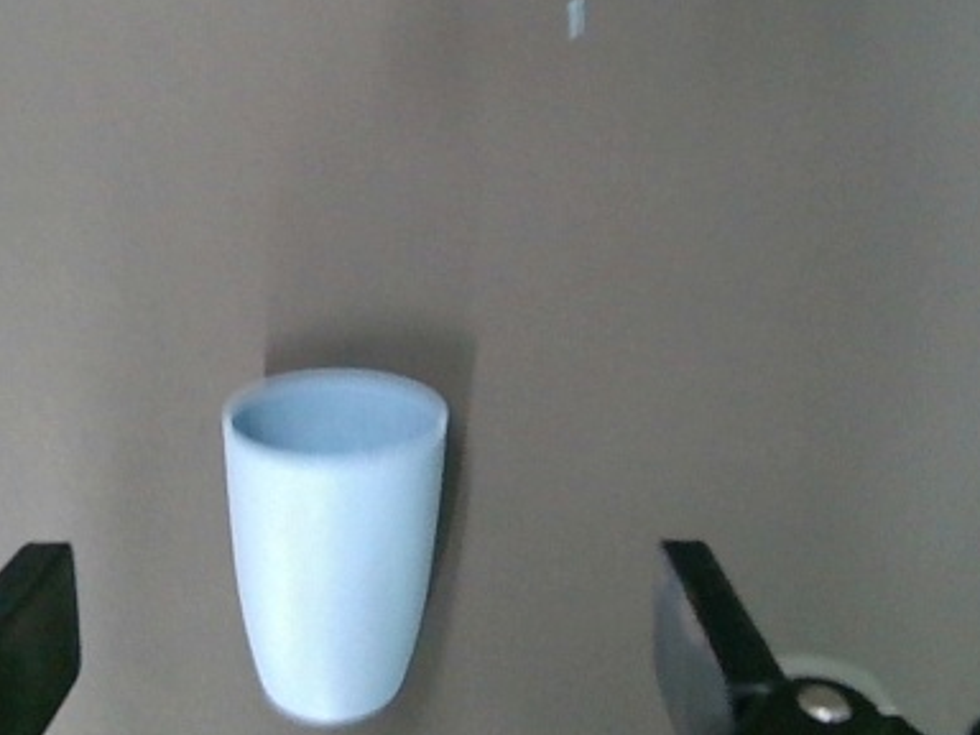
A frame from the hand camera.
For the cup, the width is 0.073 metres.
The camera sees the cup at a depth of 0.340 metres.
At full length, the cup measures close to 0.131 metres.
